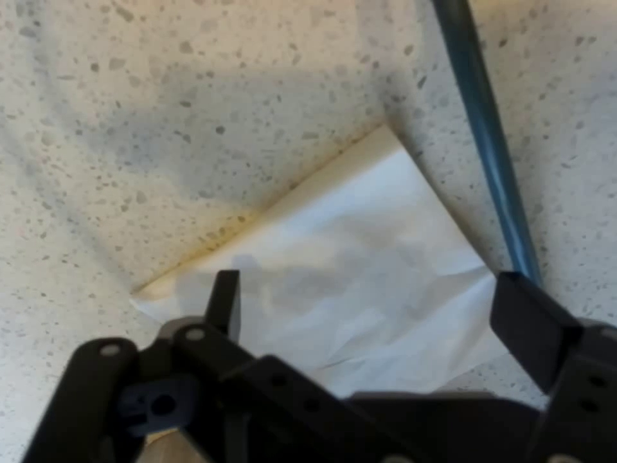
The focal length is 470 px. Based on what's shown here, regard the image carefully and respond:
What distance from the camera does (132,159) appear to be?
0.164 meters

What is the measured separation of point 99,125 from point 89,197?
2.8cm

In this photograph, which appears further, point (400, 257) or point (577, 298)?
point (577, 298)

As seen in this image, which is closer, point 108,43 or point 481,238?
point 108,43

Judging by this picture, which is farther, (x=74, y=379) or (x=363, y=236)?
(x=363, y=236)

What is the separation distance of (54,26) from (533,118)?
0.161 meters

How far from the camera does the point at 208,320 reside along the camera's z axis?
12.3 cm

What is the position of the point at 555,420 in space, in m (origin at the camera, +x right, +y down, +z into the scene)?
(0.040, 0.031, 0.081)

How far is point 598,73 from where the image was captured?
165mm

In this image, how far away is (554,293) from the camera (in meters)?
0.204

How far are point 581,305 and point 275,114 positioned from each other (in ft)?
0.507

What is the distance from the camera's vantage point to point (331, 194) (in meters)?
0.170

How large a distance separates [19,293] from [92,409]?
12.8cm

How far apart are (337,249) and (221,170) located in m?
0.052

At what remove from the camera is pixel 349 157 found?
0.167 meters

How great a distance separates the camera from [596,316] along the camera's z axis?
21.4 centimetres

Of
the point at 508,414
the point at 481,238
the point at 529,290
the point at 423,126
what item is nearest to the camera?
the point at 508,414

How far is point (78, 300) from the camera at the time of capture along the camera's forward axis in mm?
191

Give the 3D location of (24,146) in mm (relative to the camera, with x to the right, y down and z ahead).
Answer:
(-100, -30, 159)

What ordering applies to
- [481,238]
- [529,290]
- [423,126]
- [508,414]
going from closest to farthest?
[508,414]
[529,290]
[423,126]
[481,238]

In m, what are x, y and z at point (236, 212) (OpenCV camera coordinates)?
(-0.027, -0.007, 0.177)

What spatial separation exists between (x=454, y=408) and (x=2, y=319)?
0.186m

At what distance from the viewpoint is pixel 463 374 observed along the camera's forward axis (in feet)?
0.735
